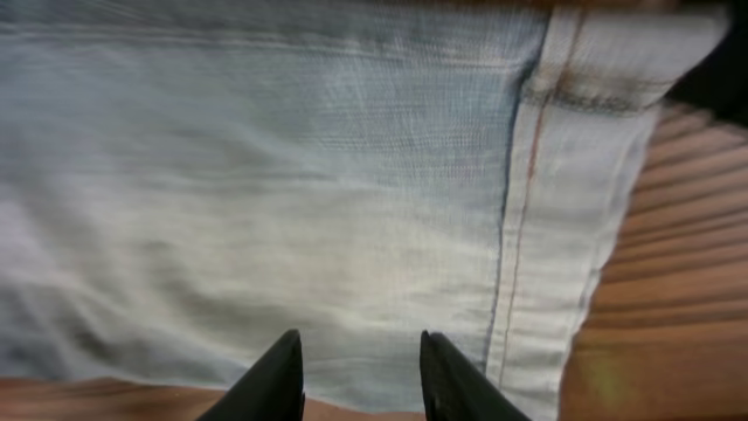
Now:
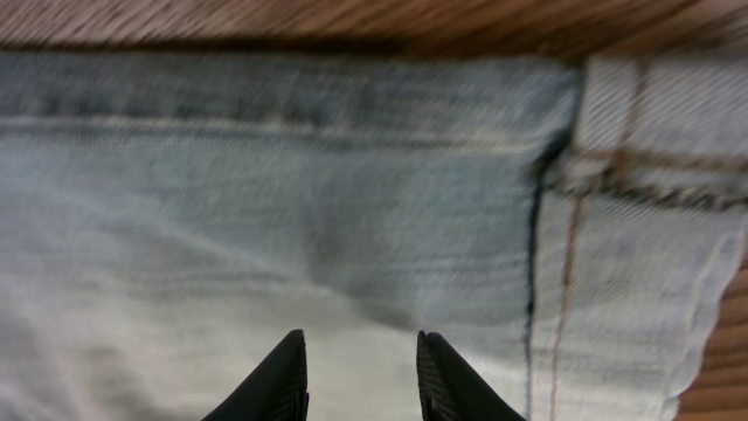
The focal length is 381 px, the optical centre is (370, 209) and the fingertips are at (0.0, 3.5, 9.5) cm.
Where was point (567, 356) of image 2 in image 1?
[528, 235]
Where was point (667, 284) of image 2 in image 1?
[595, 177]
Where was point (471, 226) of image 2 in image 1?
[470, 128]
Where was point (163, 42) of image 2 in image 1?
out of view
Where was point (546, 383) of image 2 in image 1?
[512, 259]
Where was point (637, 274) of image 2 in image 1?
[576, 169]
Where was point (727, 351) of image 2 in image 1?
[632, 234]
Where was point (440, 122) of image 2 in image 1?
[461, 41]
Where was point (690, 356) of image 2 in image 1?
[608, 236]
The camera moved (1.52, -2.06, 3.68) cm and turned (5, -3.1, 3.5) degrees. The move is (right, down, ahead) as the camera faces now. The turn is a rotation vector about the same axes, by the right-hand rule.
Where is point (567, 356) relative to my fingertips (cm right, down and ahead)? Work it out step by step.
Match in image 1: (528, 235)
Lens distortion: small
Without the rotation = (528, 235) rotated by (-5, 3.1, -3.5) degrees = (557, 259)
Parallax in y = 259 − 356 = -97 px
Pixels from centre = 259 − 209 = 50 px
Depth = (focal length × move down − pixels from centre × move ahead) / parallax = (381 × (-2.06) − 50 × 3.68) / (-97) = (-784.86 − 184) / (-97) = -968.86 / (-97) = 10.0 cm
Right of the camera = (x − centre x) × depth / focal length = (567 − 370) × 10.0 / 381 = 5.2 cm
Down from the camera = (y − centre y) × depth / focal length = (356 − 209) × 10.0 / 381 = 3.9 cm
Offset = (right, down, depth) − fingertips = (5.2, 3.9, 10.0) − (0.0, 3.5, 9.5) = (5.2, 0.4, 0.5) cm
Between the fingers? no
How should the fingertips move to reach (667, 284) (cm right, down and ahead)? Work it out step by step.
Match in image 1: (595, 177)
Lens distortion: small
Without the rotation = (595, 177) rotated by (-5, 3.1, -3.5) degrees = (621, 195)
Parallax in y = 195 − 284 = -89 px
Pixels from centre = 195 − 209 = -14 px
Depth = (focal length × move down − pixels from centre × move ahead) / parallax = (381 × (-2.06) − (-14) × 3.68) / (-89) = (-784.86 − (-51.52)) / (-89) = -733.34 / (-89) = 8.2 cm
Right of the camera = (x − centre x) × depth / focal length = (667 − 370) × 8.2 / 381 = 6.4 cm
Down from the camera = (y − centre y) × depth / focal length = (284 − 209) × 8.2 / 381 = 1.6 cm
Offset = (right, down, depth) − fingertips = (6.4, 1.6, 8.2) − (0.0, 3.5, 9.5) = (6.4, -1.9, -1.3) cm
Between the fingers? no
